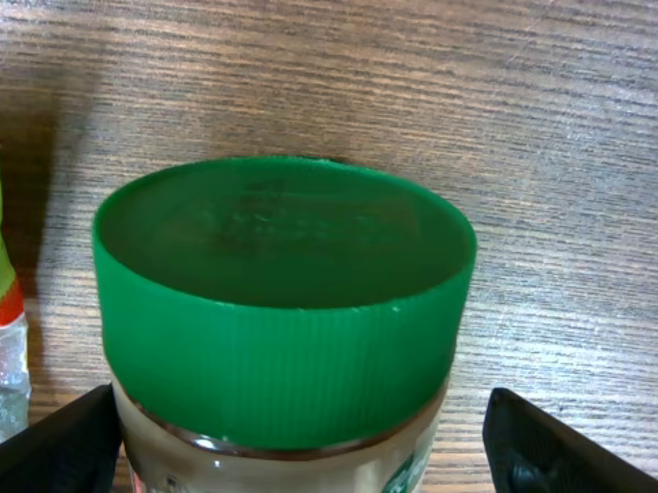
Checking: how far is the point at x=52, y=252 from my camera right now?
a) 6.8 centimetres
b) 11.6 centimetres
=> b) 11.6 centimetres
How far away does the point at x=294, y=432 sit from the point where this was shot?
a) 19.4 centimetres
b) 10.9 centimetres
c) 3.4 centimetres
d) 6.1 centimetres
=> d) 6.1 centimetres
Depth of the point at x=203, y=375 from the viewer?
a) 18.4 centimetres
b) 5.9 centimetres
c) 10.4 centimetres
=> b) 5.9 centimetres
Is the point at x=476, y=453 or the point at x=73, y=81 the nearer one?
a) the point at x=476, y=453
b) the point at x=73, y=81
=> b) the point at x=73, y=81
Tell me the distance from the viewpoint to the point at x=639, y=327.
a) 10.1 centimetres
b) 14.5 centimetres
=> b) 14.5 centimetres
